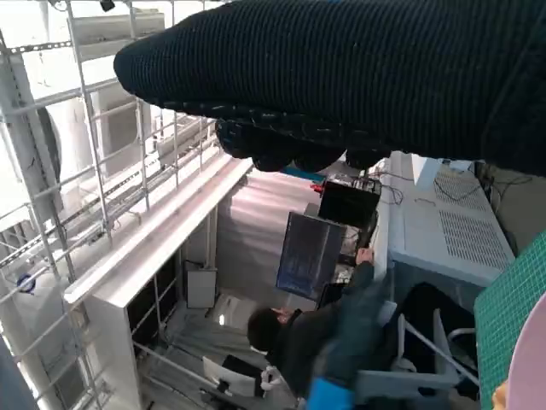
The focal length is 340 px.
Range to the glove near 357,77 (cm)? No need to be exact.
6 cm
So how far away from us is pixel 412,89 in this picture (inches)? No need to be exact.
2 in
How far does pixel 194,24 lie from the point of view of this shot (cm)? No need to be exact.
7 cm
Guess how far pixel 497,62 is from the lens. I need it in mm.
50 mm
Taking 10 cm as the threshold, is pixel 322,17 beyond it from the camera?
No
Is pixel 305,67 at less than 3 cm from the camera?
No
